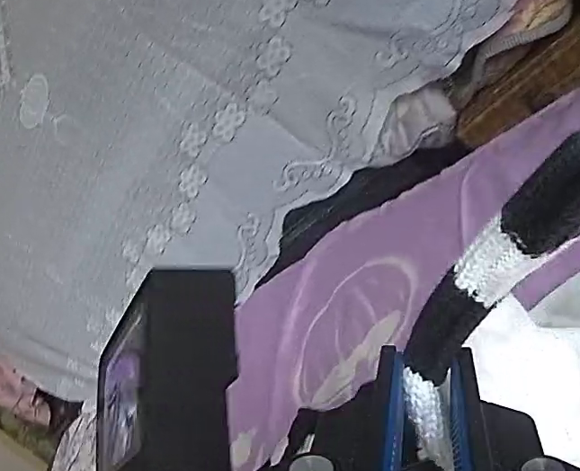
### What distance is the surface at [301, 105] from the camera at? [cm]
It's about 60.8 cm away.

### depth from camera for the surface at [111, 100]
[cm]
That's 69.5 cm.

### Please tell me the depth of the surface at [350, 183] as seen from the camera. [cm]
Around 66.2 cm.

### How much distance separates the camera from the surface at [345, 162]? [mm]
About 639 mm.

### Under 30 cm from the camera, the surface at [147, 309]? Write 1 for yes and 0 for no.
1

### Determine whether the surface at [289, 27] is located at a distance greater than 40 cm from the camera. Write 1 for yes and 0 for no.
1

